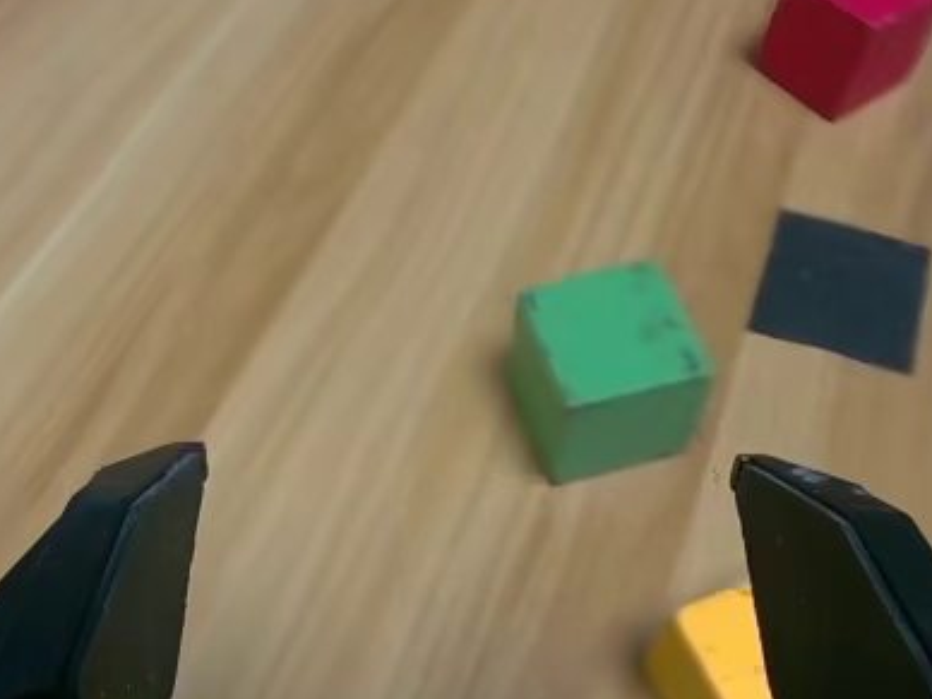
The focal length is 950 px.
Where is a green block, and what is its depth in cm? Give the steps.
Position in the image: (608, 371)
Edge pixels: (582, 271), (634, 464)
Apparent size = sqrt((634 - 582)^2 + (464 - 271)^2) = 200 px
True size: about 5.3 cm
Depth = focal length * true size / apparent size = 950 * 5.3 / 200 = 25.2 cm
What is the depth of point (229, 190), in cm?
32.4
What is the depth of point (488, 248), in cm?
30.5
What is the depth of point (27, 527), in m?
0.258
